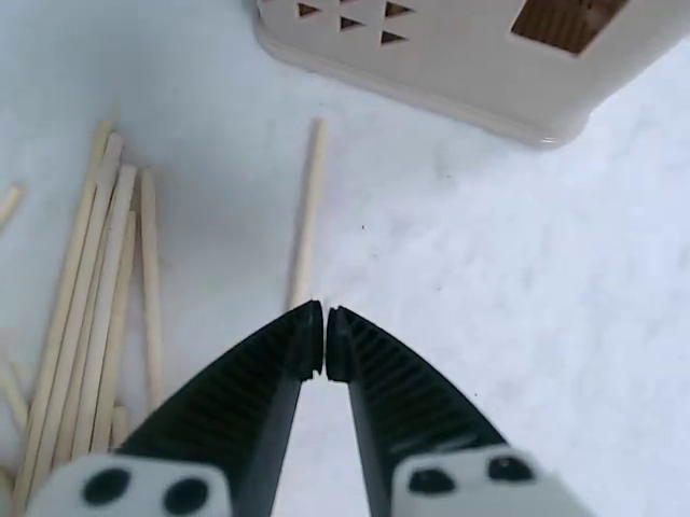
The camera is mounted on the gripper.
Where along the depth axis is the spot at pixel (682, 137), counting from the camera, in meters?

about 0.203 m

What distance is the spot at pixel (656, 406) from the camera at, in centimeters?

about 18.6 cm

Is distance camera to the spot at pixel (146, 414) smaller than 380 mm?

yep

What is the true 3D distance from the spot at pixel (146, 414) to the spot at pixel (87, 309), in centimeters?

about 4.7 cm

